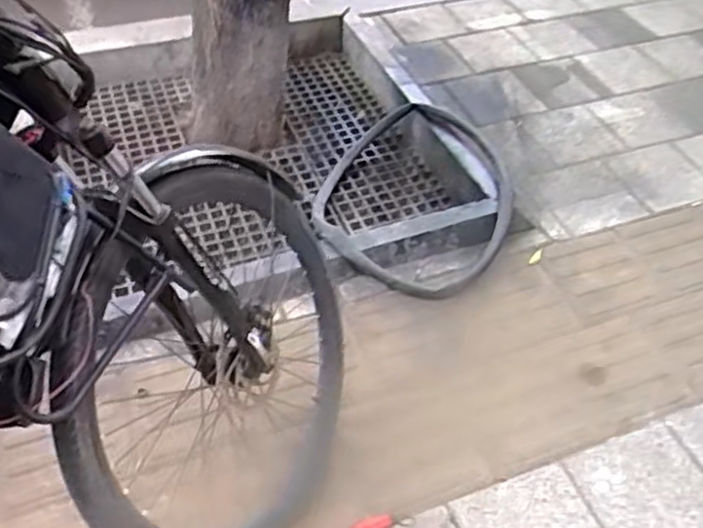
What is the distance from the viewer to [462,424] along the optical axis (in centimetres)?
136.4

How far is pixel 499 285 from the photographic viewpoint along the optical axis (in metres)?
1.614

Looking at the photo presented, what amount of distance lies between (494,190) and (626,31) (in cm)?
96.1

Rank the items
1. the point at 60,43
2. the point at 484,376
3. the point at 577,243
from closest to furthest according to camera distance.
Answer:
the point at 60,43, the point at 484,376, the point at 577,243

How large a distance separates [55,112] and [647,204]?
148.3 centimetres

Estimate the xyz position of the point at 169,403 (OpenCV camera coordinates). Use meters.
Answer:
(-0.364, 0.280, 1.393)

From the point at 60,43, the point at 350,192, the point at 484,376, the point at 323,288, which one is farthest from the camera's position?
the point at 350,192

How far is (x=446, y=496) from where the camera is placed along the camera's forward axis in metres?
1.256

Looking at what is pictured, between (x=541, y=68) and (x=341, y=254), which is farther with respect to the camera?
(x=541, y=68)

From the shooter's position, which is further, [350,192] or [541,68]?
[541,68]

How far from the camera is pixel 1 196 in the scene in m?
0.662

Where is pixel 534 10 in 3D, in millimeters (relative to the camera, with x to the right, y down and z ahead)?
(656, -912, 2497)

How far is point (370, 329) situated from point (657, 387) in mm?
606

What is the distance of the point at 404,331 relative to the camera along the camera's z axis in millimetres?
1534

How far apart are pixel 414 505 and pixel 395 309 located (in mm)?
460

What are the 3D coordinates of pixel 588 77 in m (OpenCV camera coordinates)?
(0.743, -0.584, 2.176)

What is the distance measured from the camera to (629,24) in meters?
2.319

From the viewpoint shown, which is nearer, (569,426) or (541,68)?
(569,426)

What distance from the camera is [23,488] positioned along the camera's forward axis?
4.074 ft

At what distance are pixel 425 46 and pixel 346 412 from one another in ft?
4.628

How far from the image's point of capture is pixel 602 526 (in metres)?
1.227

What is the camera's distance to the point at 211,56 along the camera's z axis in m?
1.758

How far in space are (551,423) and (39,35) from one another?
1098 mm
